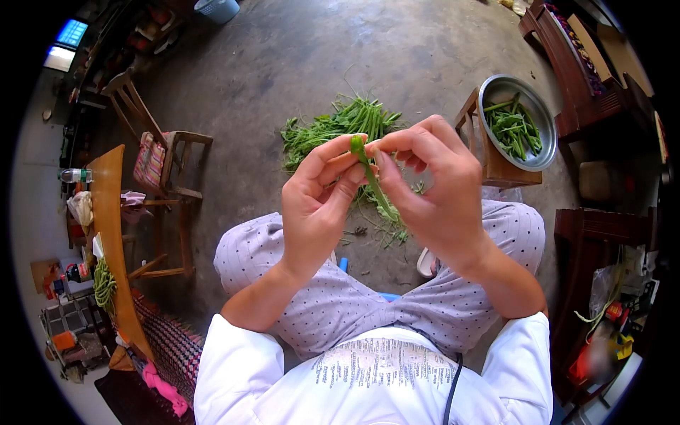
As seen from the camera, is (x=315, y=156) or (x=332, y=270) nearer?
(x=315, y=156)

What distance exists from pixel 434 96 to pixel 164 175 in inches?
45.67

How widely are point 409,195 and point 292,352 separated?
18.14 inches

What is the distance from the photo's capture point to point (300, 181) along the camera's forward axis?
0.181 metres

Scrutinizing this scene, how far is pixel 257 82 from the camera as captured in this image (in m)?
0.879

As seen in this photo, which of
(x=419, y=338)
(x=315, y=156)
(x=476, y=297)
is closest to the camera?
(x=315, y=156)

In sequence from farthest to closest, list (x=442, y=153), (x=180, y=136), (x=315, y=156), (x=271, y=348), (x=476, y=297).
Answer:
1. (x=180, y=136)
2. (x=476, y=297)
3. (x=271, y=348)
4. (x=315, y=156)
5. (x=442, y=153)

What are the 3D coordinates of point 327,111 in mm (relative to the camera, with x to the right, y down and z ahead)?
(-60, -411, 813)

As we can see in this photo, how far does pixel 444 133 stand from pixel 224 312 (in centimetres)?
35.3

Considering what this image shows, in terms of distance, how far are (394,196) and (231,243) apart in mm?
274

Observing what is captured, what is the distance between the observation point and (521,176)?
0.431 metres

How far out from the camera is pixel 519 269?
191 mm

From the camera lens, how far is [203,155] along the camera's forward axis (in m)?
0.942

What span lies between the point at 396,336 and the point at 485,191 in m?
0.583

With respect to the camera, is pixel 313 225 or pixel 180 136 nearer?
pixel 313 225

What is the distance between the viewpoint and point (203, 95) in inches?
37.17

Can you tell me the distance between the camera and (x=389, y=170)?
0.164 m

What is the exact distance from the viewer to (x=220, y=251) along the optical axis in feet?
1.064

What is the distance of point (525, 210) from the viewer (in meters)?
0.255

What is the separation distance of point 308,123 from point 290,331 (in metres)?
0.750

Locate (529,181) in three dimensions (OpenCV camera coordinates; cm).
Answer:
(52.4, -9.0, 43.9)

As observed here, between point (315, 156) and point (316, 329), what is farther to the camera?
point (316, 329)

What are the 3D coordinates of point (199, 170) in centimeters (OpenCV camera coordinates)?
(-75.8, -22.5, 96.0)
